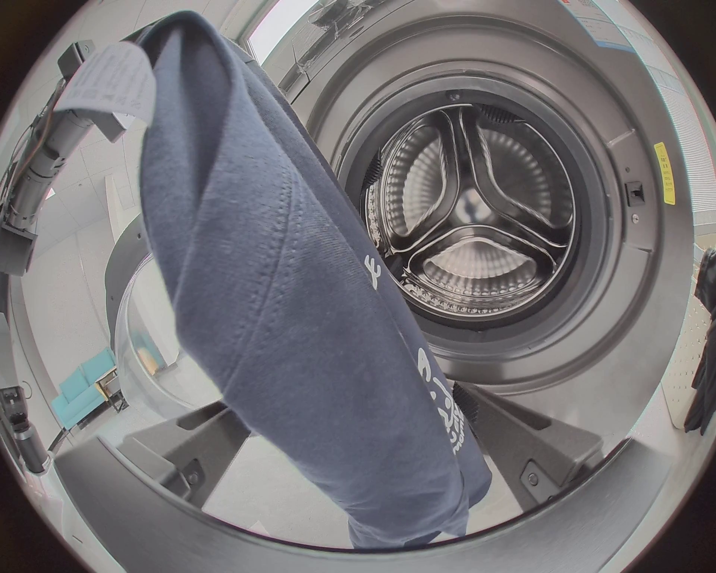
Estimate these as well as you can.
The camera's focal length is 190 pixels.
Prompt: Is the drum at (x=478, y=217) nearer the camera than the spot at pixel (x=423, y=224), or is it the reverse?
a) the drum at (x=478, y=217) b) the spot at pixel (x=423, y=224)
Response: a) the drum at (x=478, y=217)

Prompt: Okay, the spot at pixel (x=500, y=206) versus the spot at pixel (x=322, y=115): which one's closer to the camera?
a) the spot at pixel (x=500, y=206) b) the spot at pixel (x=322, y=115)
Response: b) the spot at pixel (x=322, y=115)

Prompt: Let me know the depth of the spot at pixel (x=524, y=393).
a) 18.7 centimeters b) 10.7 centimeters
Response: a) 18.7 centimeters

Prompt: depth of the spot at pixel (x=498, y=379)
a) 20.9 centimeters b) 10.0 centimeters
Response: a) 20.9 centimeters

